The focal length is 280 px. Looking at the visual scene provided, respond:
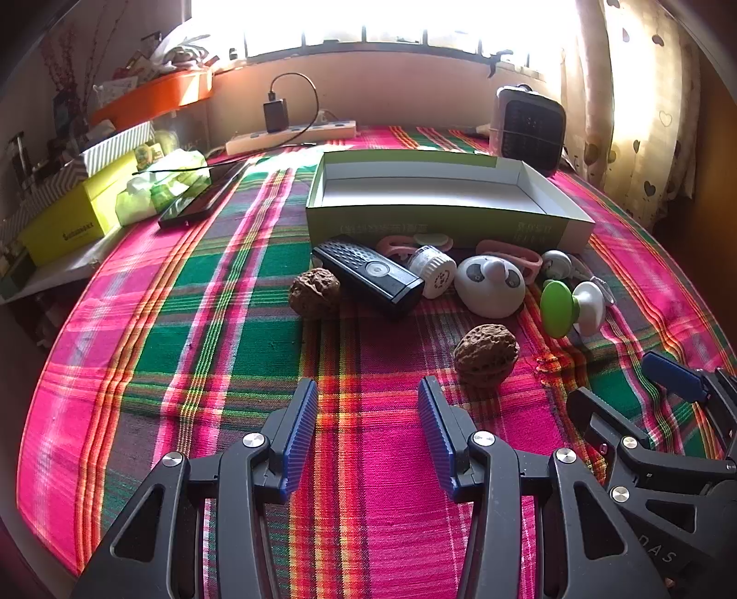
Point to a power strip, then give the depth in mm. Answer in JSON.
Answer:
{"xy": [290, 136], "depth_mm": 436}

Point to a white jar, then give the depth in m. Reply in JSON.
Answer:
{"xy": [433, 272], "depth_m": 0.149}

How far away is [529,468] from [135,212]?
442 mm

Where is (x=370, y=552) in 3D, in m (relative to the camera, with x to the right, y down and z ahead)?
(0.001, 0.089, 0.078)

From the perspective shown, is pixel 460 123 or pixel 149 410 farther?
pixel 460 123

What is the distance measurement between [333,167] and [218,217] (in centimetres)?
13.5

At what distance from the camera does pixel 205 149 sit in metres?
0.510

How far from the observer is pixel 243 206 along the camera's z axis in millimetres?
264

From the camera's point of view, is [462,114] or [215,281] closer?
[215,281]

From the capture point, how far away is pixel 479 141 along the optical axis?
0.491 meters

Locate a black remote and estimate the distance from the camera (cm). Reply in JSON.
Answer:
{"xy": [369, 274], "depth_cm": 14.8}

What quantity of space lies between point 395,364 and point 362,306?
42 mm

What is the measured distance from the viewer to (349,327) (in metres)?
0.154

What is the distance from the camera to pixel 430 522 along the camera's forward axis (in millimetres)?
86

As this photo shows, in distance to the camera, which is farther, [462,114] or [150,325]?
[462,114]

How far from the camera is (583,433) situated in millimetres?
100

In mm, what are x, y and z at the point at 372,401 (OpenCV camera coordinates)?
(2, 40, 124)

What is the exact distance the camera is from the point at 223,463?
0.208 ft

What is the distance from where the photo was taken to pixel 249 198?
0.906 feet

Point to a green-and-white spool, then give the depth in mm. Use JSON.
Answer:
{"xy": [569, 307], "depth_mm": 126}

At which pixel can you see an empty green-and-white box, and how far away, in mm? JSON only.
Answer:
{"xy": [442, 221], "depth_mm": 182}

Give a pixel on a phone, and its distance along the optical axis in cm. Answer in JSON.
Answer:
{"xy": [198, 203], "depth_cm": 27.8}

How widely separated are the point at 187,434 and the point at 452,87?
758 mm
